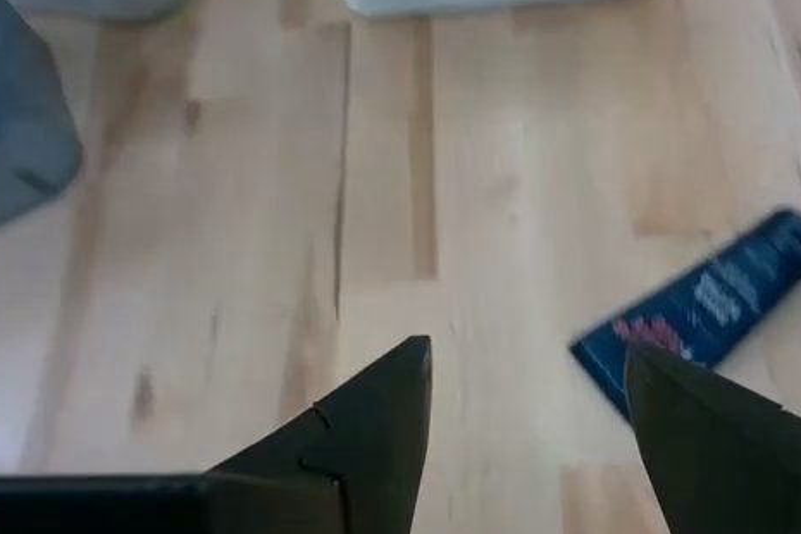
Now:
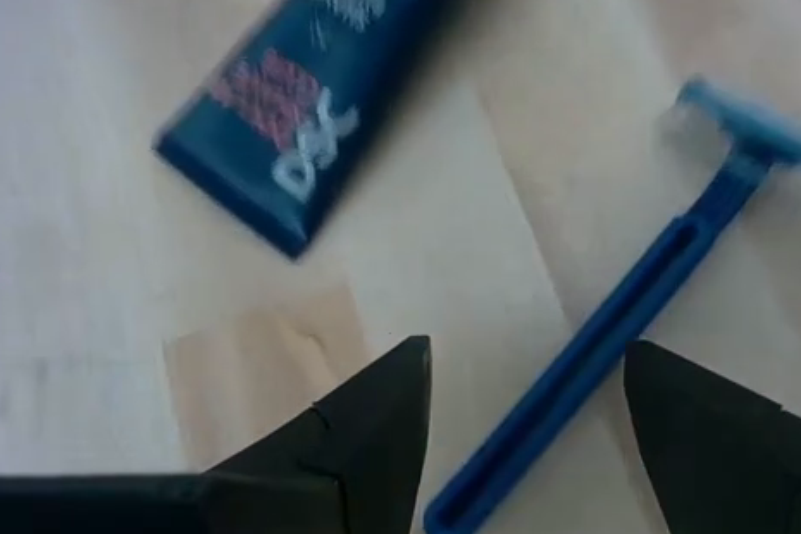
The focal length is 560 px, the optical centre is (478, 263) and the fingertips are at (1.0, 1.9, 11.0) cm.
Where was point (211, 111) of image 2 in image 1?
[609, 336]
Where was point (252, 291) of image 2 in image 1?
[614, 452]
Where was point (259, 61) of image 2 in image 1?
[650, 318]
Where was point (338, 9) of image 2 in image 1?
[710, 308]
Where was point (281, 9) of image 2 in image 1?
[668, 288]
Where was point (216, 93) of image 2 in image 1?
[616, 328]
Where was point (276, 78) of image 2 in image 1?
[659, 332]
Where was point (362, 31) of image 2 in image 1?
[722, 326]
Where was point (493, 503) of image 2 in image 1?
out of view
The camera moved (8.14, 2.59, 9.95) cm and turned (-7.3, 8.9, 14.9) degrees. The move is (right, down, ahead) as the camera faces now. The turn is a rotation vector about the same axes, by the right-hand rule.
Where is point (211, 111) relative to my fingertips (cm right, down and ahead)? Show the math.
Same point in image 1: (609, 336)
Lens distortion: small
Without the rotation = (609, 336) rotated by (7.3, -8.9, -14.9) degrees = (525, 240)
Shift in x = 525 - 211 = 314 px
Pixels from centre = 525 - 478 = 47 px
Depth = (focal length · move right - pixels from centre · move ahead) / shift = (560 · 8.14 - 47 · 9.95) / 314 = (4558.4 - 467.65) / 314 = 4090.75 / 314 = 13.0 cm
Right of the camera = (x - centre x) · depth / focal length = (211 - 478) · 13.0 / 560 = -6.2 cm
Down from the camera = (y - centre y) · depth / focal length = (111 - 263) · 13.0 / 560 = -3.5 cm
Offset = (right, down, depth) - fingertips = (-6.2, -3.5, 13.0) - (1.0, 1.9, 11.0) = (-7.2, -5.4, 2.0) cm
Would closing now pinch that exact spot? no
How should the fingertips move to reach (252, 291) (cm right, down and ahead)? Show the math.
Same point in image 1: (614, 452)
Lens distortion: small
Without the rotation = (614, 452) rotated by (7.3, -8.9, -14.9) degrees = (555, 344)
Shift in x = 555 - 252 = 303 px
Pixels from centre = 555 - 478 = 77 px
Depth = (focal length · move right - pixels from centre · move ahead) / shift = (560 · 8.14 - 77 · 9.95) / 303 = (4558.4 - 766.15) / 303 = 3792.25 / 303 = 12.5 cm
Right of the camera = (x - centre x) · depth / focal length = (252 - 478) · 12.5 / 560 = -5.0 cm
Down from the camera = (y - centre y) · depth / focal length = (291 - 263) · 12.5 / 560 = 0.6 cm
Offset = (right, down, depth) - fingertips = (-5.0, 0.6, 12.5) - (1.0, 1.9, 11.0) = (-6.0, -1.3, 1.5) cm
Would closing now pinch that exact spot? no
